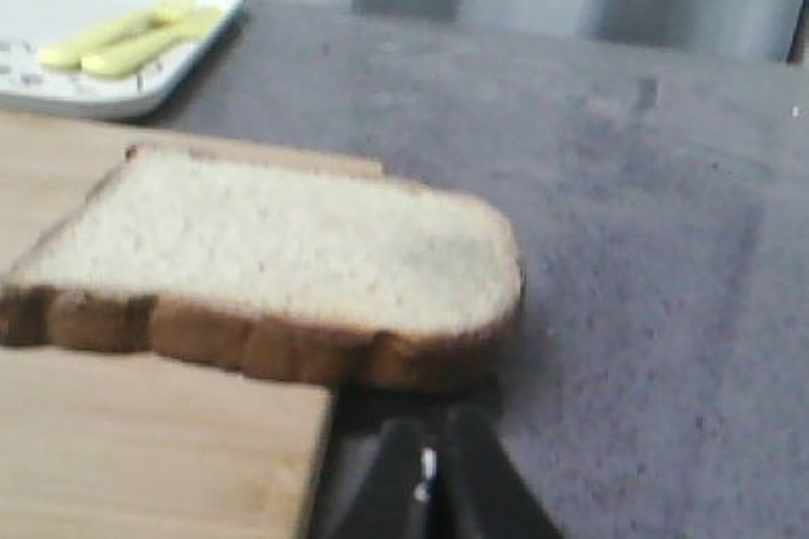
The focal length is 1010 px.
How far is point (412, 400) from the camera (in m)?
0.297
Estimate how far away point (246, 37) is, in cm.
62.8
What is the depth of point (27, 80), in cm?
49.3
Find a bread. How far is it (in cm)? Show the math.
Pixel: (275, 273)
Endpoints: (37, 240), (518, 302)
Apparent span = sqrt((518 - 37)^2 + (302 - 240)^2) = 485 px
Real span: about 13.8 cm
Distance from the camera = focal length * real span / apparent span = 1010 * 13.8 / 485 = 28.7 cm
